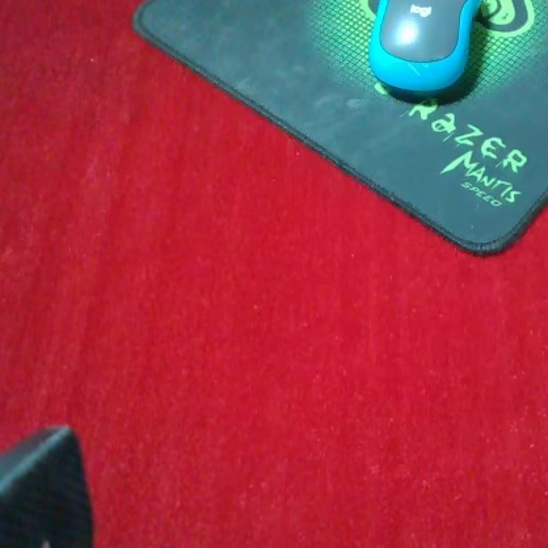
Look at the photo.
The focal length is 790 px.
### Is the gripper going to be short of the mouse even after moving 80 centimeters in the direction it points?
no

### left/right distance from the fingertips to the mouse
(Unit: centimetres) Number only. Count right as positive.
1.7

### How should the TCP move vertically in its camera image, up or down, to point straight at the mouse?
up

